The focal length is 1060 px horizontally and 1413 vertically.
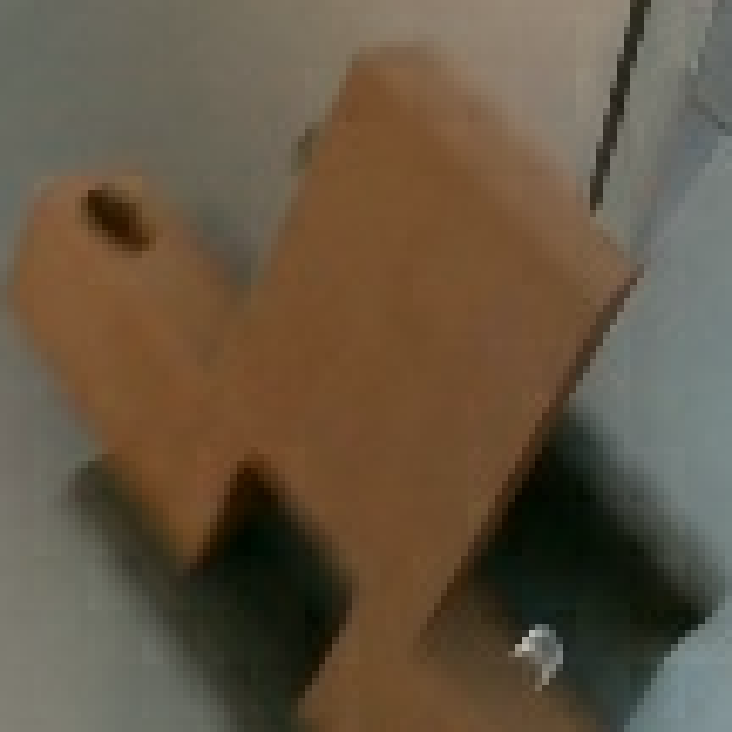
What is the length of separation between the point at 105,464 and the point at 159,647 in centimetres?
4.3

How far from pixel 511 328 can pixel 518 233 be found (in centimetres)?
1.4

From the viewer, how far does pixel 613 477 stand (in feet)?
0.757

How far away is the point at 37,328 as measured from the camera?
0.258 m

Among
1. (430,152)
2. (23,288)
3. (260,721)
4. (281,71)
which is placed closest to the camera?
(430,152)

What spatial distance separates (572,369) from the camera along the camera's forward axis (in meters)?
0.196

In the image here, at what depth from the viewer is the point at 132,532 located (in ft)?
0.804

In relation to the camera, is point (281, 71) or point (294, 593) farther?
point (281, 71)

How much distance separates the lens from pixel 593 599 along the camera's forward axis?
0.265 metres

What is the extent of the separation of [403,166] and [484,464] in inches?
1.80

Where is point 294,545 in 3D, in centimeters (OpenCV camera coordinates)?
(-1.8, 3.3, 26.8)

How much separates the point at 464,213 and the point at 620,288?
0.030m

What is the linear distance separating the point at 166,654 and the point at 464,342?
0.113 meters

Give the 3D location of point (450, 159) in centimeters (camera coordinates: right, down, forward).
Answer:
(1.6, -3.0, 19.9)

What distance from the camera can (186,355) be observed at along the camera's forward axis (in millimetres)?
239

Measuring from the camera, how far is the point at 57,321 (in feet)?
0.834

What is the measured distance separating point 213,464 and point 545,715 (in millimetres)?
82

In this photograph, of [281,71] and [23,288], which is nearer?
[23,288]

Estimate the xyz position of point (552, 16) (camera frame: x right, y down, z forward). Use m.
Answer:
(0.055, -0.078, 0.308)

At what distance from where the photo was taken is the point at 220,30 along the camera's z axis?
0.312m

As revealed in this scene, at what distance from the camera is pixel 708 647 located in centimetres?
26.8

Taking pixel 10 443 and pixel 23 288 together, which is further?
pixel 10 443

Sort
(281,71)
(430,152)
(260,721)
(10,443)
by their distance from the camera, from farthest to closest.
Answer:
(281,71)
(10,443)
(260,721)
(430,152)
